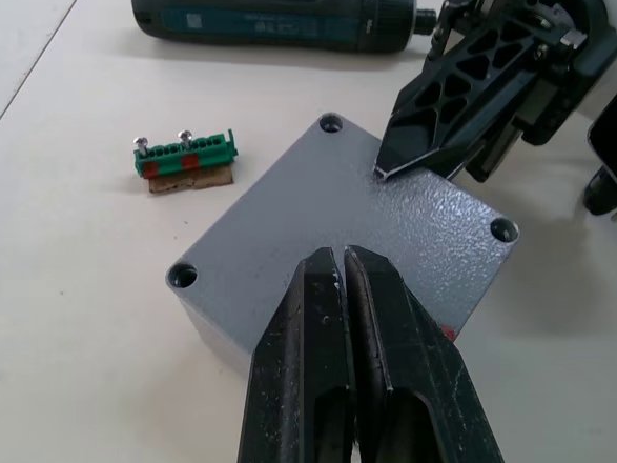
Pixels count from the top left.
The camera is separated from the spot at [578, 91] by 127 millimeters.
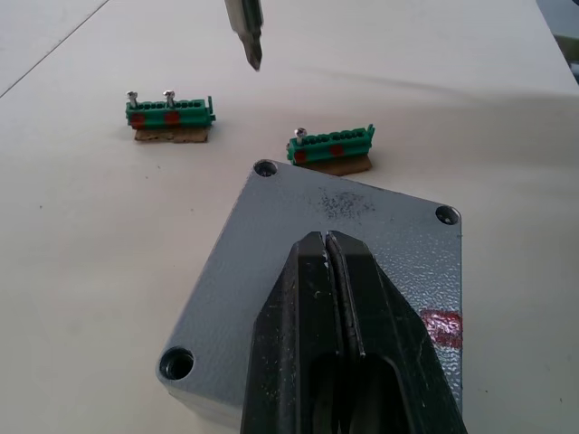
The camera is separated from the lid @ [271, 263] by 103 millimeters.
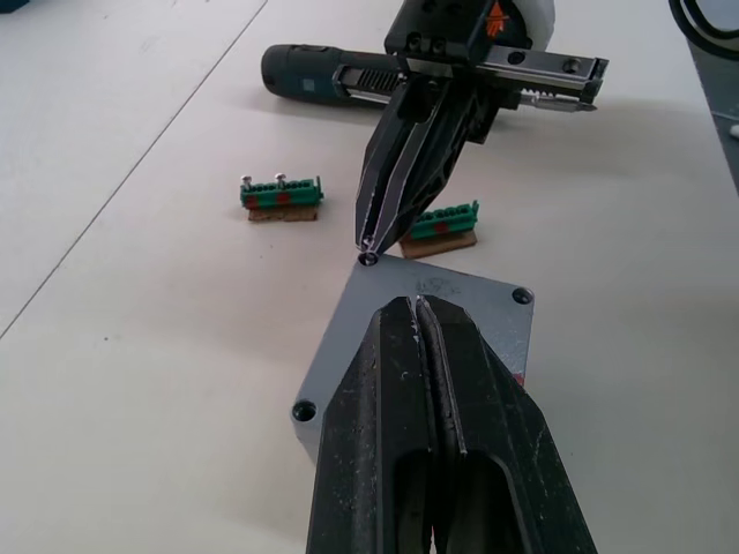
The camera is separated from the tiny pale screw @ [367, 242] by 172 millimeters.
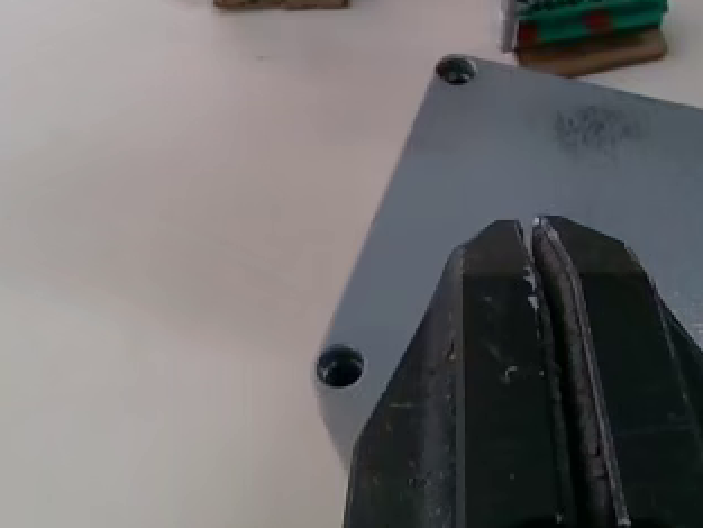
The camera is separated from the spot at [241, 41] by 265 millimeters.
